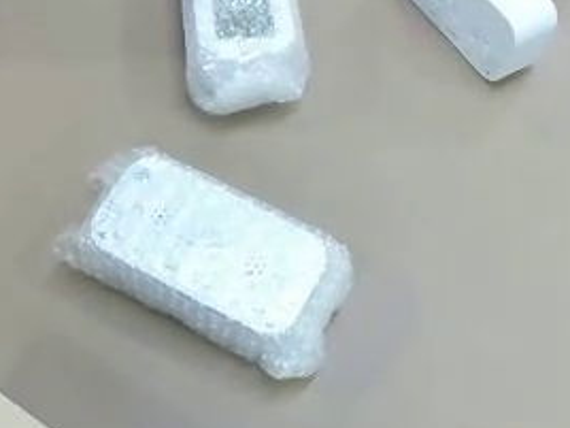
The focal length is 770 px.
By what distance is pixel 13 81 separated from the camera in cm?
54.8

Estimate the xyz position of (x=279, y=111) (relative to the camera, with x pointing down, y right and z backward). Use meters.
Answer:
(-0.074, -0.003, -0.553)

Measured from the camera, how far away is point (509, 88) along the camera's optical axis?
582 millimetres

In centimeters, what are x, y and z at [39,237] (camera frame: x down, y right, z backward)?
(1.5, -16.3, -49.3)

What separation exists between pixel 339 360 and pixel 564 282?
6.78 inches

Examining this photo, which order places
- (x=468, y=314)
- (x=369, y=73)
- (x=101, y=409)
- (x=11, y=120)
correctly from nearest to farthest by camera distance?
(x=101, y=409), (x=468, y=314), (x=11, y=120), (x=369, y=73)

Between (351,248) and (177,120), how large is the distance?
0.154 metres

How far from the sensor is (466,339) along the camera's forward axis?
488mm

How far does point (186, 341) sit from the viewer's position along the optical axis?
1.544 feet

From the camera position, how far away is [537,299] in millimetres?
505

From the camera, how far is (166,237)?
1.457 feet

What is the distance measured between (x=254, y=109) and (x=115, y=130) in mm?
100

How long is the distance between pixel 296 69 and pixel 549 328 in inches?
9.72

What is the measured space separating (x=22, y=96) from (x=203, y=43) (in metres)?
0.145

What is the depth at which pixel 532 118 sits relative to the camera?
571 millimetres

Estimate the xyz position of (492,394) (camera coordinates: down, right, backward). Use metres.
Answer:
(0.114, 0.134, -0.472)

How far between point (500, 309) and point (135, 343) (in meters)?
0.241

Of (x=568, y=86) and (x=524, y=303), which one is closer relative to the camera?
(x=524, y=303)

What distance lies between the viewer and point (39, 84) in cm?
54.9

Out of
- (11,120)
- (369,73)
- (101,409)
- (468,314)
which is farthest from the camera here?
(369,73)

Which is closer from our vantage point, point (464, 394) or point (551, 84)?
point (464, 394)

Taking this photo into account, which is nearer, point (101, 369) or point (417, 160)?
point (101, 369)

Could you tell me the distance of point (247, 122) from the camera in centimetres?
54.6
